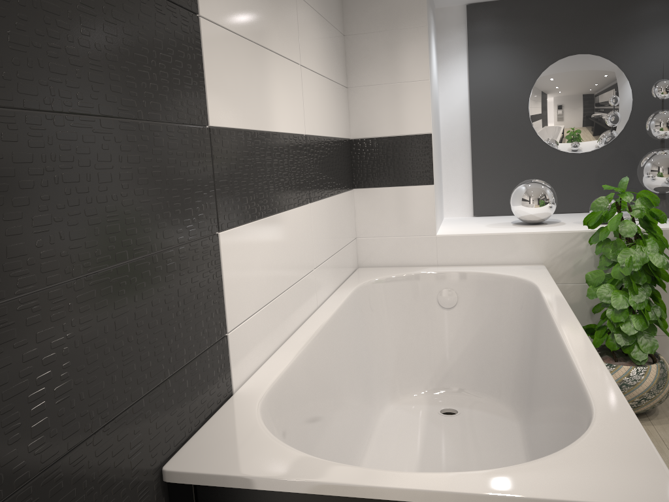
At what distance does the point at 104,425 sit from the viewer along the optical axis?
41.9 inches

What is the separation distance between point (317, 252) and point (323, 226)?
0.52 feet

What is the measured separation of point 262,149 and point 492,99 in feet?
7.83

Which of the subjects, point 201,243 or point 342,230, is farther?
point 342,230

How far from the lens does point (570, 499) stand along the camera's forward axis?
103 centimetres

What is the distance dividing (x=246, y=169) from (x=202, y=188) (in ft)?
1.00

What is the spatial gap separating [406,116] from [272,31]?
1288 millimetres

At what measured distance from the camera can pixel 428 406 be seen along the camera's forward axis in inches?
115

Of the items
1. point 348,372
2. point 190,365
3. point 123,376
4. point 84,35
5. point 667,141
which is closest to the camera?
point 84,35

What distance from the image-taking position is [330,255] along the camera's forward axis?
2711 mm

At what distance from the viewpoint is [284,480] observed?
1.15 metres

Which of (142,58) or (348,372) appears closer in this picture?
(142,58)

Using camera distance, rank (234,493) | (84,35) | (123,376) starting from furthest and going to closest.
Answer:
(234,493) → (123,376) → (84,35)

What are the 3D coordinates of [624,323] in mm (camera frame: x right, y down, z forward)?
(1337, 420, 2666)

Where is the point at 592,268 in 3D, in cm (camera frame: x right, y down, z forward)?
(135, 19, 303)

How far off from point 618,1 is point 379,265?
2.21 m

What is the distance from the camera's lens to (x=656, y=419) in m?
2.71

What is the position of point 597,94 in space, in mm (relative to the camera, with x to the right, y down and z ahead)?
(1642, -858, 3615)

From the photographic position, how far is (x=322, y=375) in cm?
211

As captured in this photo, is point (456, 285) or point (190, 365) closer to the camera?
point (190, 365)

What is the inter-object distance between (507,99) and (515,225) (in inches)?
36.1

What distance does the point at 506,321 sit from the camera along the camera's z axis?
2885 millimetres

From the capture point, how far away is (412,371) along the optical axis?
3.06 meters
